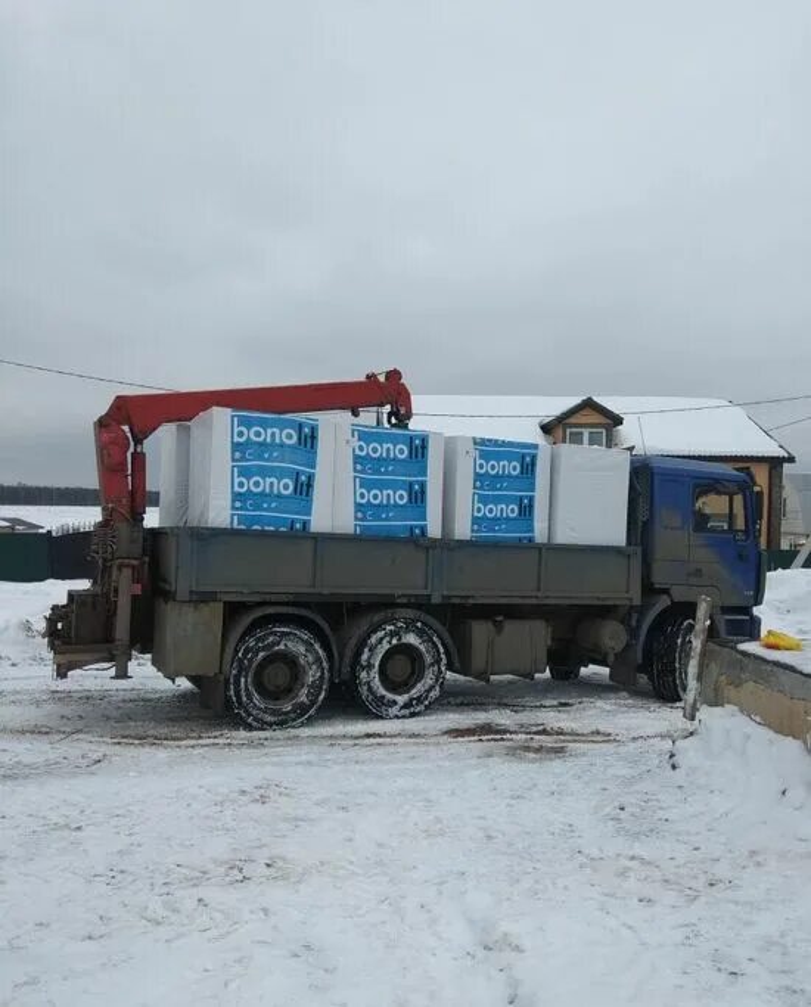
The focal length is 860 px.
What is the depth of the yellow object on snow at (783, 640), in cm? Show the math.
Edge pixels: (759, 639), (802, 647)
Physical span ≈ 35.4 cm
Apparent span = √((802 - 759)² + (647 - 639)²) = 44 px
Distance = focal length · physical span / apparent span = 860 · 35.4 / 44 = 691.9 cm
